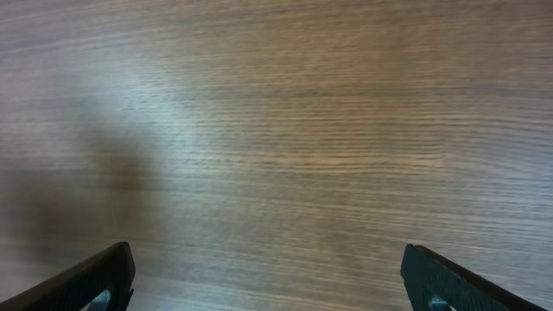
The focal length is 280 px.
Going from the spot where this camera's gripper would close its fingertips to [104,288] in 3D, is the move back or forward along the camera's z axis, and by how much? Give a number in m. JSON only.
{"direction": "back", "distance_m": 0.017}

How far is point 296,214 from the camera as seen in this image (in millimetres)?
188

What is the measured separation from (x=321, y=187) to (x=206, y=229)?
8.7cm

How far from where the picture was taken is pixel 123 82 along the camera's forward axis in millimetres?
223

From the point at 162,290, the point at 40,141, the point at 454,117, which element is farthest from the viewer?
the point at 40,141

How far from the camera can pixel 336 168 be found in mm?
185

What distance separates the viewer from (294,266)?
0.187 metres

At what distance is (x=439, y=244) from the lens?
0.169m

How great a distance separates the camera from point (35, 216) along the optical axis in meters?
0.233

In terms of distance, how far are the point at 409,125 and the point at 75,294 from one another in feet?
0.595

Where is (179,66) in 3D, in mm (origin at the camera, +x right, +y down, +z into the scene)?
(-72, -67, 213)

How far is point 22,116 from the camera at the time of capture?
0.242 meters

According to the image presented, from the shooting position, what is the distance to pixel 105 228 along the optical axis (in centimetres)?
21.8

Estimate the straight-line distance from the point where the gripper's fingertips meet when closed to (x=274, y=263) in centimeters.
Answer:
10.2

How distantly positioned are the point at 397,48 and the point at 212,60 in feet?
0.422

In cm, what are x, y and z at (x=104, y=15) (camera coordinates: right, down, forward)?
(-14.0, -11.6, 23.1)

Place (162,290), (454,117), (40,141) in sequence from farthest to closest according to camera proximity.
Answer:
(40,141)
(162,290)
(454,117)

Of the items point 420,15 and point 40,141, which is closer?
point 420,15

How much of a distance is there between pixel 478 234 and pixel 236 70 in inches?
7.42

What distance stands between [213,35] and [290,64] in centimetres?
6.4

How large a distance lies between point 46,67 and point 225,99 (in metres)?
0.169

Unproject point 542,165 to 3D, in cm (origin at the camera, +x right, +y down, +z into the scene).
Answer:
(15.6, 0.6, 16.1)

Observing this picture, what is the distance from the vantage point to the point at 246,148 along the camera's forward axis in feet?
0.651

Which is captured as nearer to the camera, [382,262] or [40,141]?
[382,262]

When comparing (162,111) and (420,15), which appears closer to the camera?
(420,15)

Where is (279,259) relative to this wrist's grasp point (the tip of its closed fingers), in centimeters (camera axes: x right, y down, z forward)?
(0.4, 3.6, 9.4)

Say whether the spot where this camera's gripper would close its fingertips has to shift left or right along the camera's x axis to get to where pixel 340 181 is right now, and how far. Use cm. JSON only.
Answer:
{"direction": "right", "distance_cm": 4.4}
